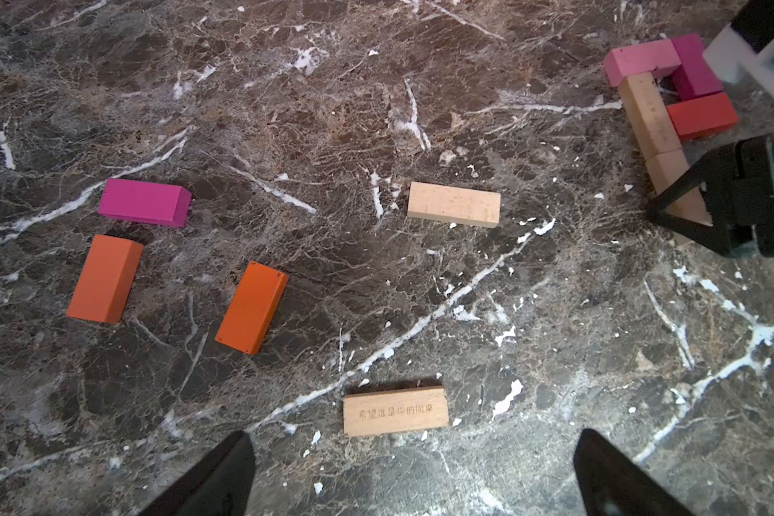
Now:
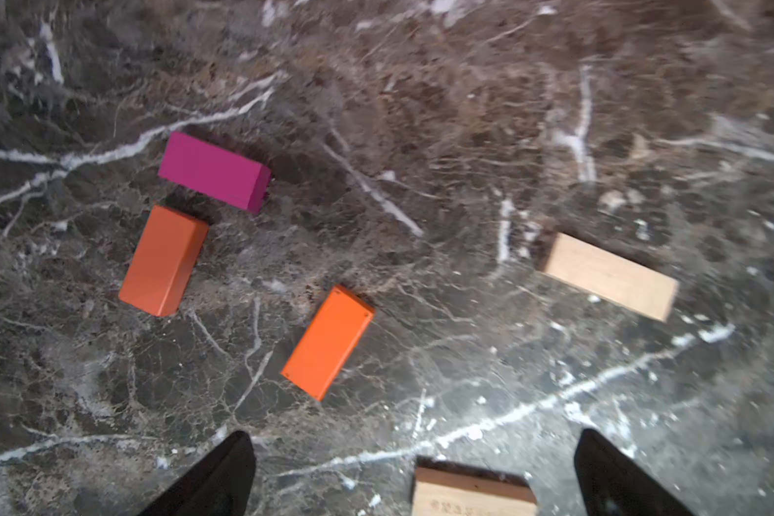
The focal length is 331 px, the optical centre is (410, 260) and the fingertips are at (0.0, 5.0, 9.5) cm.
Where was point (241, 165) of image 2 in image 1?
[164, 190]
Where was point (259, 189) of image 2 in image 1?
[182, 206]
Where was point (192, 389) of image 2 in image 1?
[139, 385]
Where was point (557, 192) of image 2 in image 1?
[408, 160]
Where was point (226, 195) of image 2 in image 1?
[155, 216]
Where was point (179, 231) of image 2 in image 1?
[117, 249]
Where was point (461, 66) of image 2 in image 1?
[322, 96]
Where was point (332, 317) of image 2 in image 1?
[251, 285]
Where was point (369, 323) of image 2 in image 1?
[285, 286]
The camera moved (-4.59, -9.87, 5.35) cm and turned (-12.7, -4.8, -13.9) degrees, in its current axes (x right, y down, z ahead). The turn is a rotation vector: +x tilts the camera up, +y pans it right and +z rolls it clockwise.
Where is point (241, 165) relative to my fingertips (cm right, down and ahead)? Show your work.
Same point in image 1: (164, 190)
Lens distortion: small
With the camera's turn undone = (164, 190) rotated by (12.7, 4.8, 13.9) degrees = (217, 57)
Disparity in y = 57 - 165 = -108 px
Pixels from centre = 57 - 260 = -203 px
Depth = (focal length * move down - pixels from centre * move ahead) / disparity = (331 * (-9.87) - (-203) * 5.35) / (-108) = (-3266.97 - (-1086.05)) / (-108) = -2180.92 / (-108) = 20.2 cm
Right of the camera: about -10.3 cm
Down from the camera: about -5.4 cm
From the fingertips = (right, down, depth) - fingertips = (-10.3, -5.4, 20.2) - (0.0, 5.0, 9.5) = (-10.3, -10.4, 10.7) cm
If I closed now, would that point be between the fingertips? no
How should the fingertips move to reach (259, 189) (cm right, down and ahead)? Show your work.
Same point in image 1: (182, 206)
Lens distortion: small
With the camera's turn undone = (182, 206) rotated by (12.7, 4.8, 13.9) degrees = (233, 79)
Disparity in y = 79 - 189 = -110 px
Pixels from centre = 79 - 260 = -181 px
Depth = (focal length * move down - pixels from centre * move ahead) / disparity = (331 * (-9.87) - (-181) * 5.35) / (-110) = (-3266.97 - (-968.35)) / (-110) = -2298.62 / (-110) = 20.9 cm
Right of the camera: about -9.5 cm
Down from the camera: about -4.2 cm
From the fingertips = (right, down, depth) - fingertips = (-9.5, -4.2, 20.9) - (0.0, 5.0, 9.5) = (-9.5, -9.2, 11.4) cm
If I closed now, would that point be between the fingertips? no
